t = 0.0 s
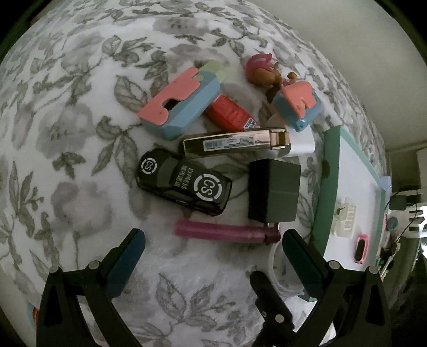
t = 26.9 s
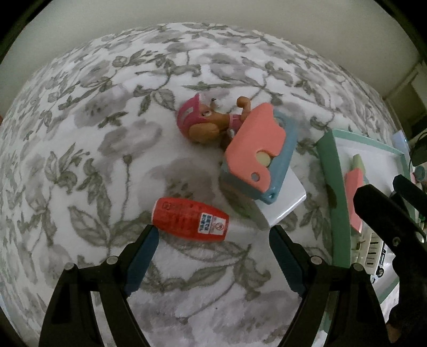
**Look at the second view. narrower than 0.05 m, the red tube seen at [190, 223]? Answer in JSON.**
{"estimate": true}

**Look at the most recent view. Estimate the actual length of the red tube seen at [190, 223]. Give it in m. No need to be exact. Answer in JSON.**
{"estimate_m": 0.05}

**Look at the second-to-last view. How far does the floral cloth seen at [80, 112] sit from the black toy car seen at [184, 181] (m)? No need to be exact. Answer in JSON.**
{"estimate_m": 0.12}

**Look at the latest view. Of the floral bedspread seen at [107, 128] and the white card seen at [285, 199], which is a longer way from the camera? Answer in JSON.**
{"estimate": "floral bedspread"}

